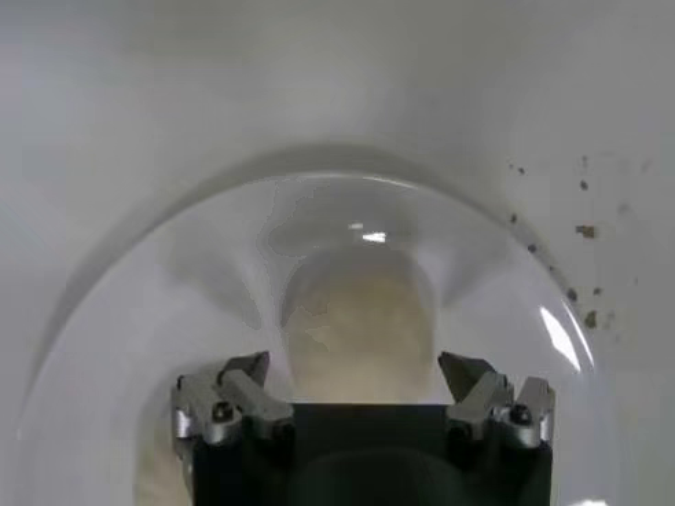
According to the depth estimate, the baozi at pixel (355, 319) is 253 millimetres from the camera.
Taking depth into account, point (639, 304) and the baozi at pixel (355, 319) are 185 millimetres apart.
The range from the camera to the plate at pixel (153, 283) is 231 millimetres.
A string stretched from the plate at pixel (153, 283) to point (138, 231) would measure 34 millimetres.
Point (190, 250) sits 234 millimetres from the camera.
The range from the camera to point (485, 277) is 255 millimetres.
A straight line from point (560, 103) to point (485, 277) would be 125 millimetres long.
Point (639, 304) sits 285 millimetres from the camera.
